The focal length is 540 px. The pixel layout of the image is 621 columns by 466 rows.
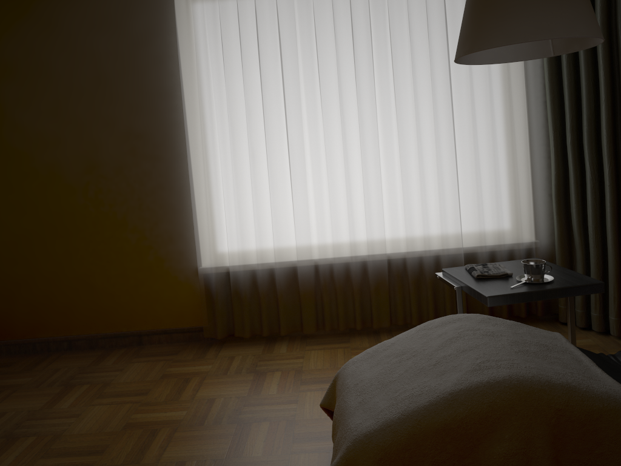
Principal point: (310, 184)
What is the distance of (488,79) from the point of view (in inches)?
123

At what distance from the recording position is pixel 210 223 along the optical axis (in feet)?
10.7

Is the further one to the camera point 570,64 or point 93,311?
point 93,311

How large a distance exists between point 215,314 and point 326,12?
1.94 metres

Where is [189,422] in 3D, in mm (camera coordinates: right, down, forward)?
(-539, 1056, 2386)

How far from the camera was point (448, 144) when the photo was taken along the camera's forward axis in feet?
10.4

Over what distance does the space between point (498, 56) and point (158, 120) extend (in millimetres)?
2140

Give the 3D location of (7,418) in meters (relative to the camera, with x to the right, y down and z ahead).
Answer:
(-1.46, 1.13, 2.58)

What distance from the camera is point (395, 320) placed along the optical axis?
330 centimetres

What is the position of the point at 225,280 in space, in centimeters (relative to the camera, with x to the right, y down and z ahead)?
(-53, 60, 333)

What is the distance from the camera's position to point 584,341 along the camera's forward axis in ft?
9.43

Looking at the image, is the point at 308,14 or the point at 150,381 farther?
the point at 308,14

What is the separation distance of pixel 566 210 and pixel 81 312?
3047 millimetres

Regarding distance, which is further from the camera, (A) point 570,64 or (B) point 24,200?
(B) point 24,200

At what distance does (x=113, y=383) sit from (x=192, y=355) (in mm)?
469

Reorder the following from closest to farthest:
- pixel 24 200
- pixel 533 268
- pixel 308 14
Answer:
pixel 533 268 < pixel 308 14 < pixel 24 200

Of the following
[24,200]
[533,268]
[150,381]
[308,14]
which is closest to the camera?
[533,268]

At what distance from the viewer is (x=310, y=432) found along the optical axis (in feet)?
7.23

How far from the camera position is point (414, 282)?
3233 millimetres

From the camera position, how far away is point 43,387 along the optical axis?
2914mm

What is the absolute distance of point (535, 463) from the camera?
139 centimetres

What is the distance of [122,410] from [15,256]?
1.47 metres

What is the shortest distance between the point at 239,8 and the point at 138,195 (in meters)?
1.30
